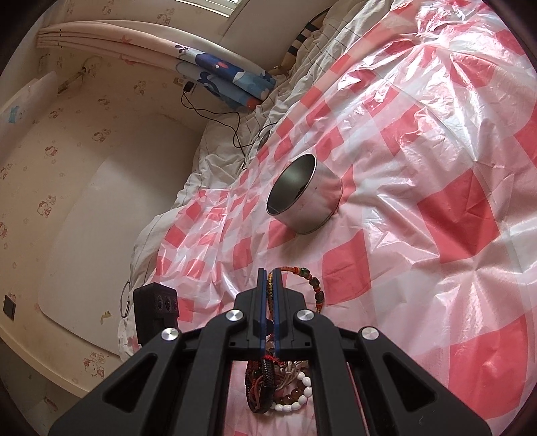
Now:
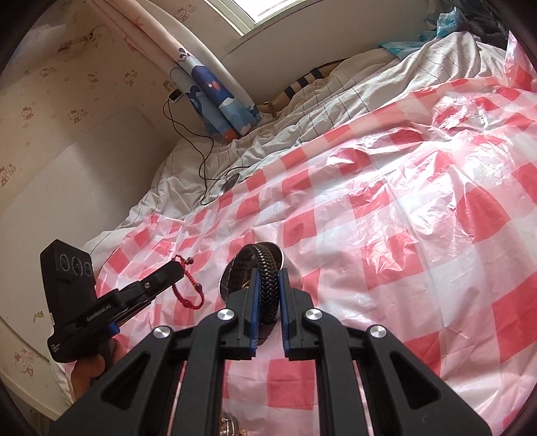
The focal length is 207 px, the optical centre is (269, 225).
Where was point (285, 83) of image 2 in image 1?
[286, 44]
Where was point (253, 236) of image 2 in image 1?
hidden
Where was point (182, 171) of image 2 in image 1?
[218, 148]
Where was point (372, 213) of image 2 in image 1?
[385, 108]
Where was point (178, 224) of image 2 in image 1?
[226, 192]
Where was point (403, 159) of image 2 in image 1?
[401, 63]
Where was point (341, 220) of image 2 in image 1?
[361, 123]
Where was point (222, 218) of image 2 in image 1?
[263, 167]
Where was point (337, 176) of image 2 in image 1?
[350, 95]
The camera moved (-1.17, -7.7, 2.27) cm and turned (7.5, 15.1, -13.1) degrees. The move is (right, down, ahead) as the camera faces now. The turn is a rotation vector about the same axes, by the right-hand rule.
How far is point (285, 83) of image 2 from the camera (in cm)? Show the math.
In image 1: (286, 44)
Lens distortion: too large to triangulate
Estimated depth: about 78.3 cm
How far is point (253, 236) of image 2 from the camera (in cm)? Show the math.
In image 1: hidden, so can't triangulate
Estimated depth: about 36.0 cm
